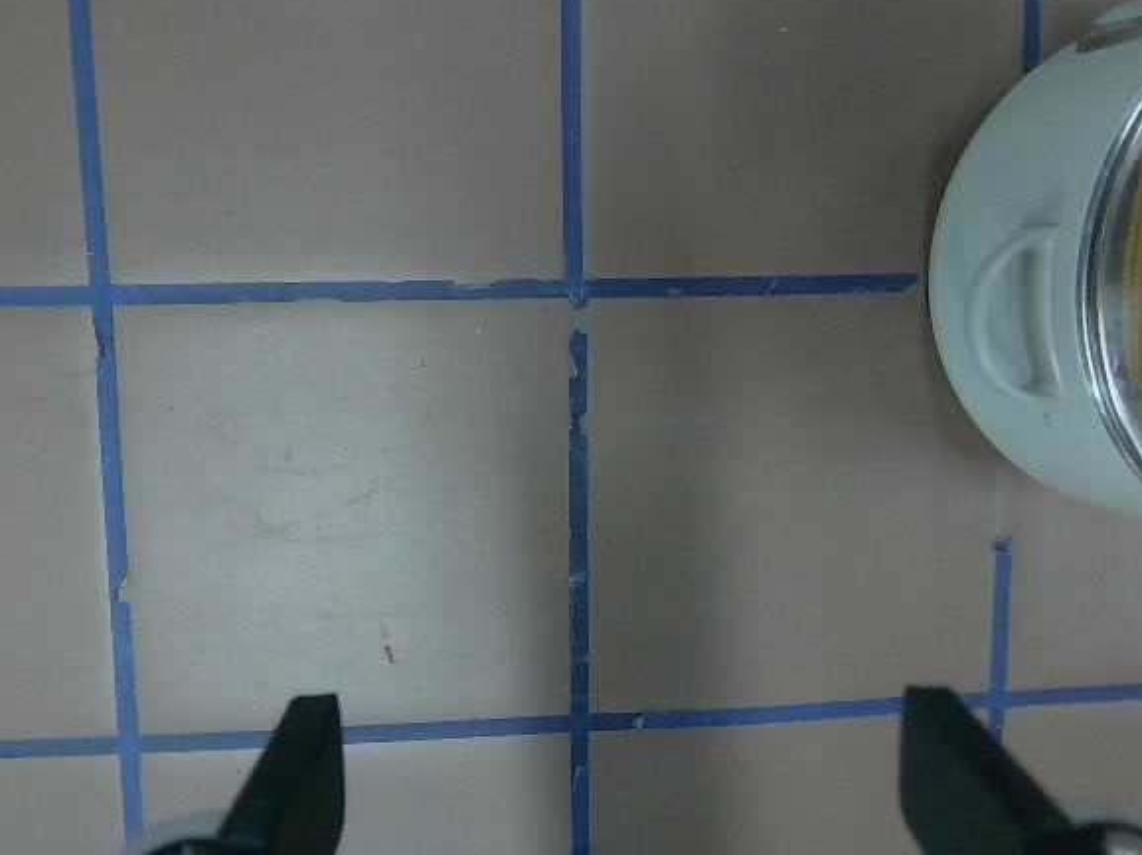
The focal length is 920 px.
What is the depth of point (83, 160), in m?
0.447
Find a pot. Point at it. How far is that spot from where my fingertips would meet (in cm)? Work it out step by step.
Where the fingertips would meet: pixel (614, 713), depth: about 16.0 cm
Pot: pixel (1012, 362), depth: about 38.9 cm
Forward = object depth - fingertip depth = 38.9 - 16.0 = 22.9 cm
Right of the fingertips: about 18.7 cm
Down from the fingertips: about -6.7 cm
Total distance = sqrt(forward^2 + right^2 + down^2) = sqrt(22.9^2 + 18.7^2 + (-6.7)^2) = 30.3 cm
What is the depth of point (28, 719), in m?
0.476
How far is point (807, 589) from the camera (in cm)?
50.1
